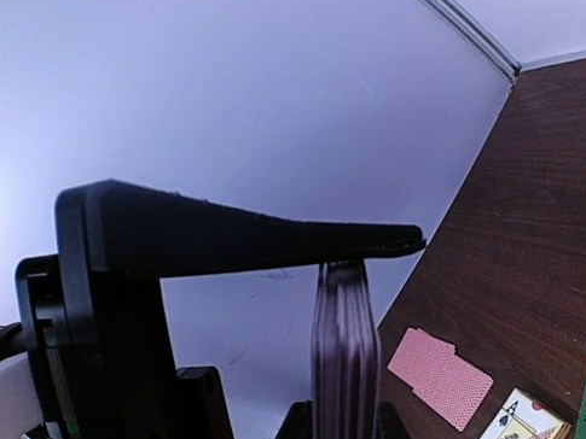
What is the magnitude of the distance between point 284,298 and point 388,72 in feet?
1.264

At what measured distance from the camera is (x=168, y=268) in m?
0.080

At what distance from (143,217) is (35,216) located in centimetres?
56.8

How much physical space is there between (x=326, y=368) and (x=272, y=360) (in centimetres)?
59.8

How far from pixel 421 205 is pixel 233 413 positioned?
1.543ft

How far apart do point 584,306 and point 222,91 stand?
514 mm

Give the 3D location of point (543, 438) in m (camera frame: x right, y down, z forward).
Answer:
(0.194, 0.180, 0.253)

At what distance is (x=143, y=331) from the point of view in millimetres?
95

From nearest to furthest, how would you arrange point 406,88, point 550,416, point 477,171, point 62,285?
point 62,285 → point 550,416 → point 477,171 → point 406,88

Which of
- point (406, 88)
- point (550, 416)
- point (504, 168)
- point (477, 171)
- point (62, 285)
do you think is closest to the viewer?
point (62, 285)

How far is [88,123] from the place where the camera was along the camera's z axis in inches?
20.54

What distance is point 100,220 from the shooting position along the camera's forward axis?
78 millimetres

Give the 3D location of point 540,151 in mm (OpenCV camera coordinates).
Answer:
(320, -87, 460)

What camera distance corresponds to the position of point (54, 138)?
514mm

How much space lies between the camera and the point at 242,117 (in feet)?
1.854

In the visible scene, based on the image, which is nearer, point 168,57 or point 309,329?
point 168,57

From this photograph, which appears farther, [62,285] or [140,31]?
[140,31]

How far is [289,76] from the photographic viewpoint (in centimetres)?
56.9

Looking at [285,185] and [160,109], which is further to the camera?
[285,185]

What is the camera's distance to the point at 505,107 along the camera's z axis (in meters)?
0.578

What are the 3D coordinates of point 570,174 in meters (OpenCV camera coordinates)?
(0.318, -0.050, 0.393)

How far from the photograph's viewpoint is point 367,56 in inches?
23.11

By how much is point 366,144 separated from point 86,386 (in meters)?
0.571
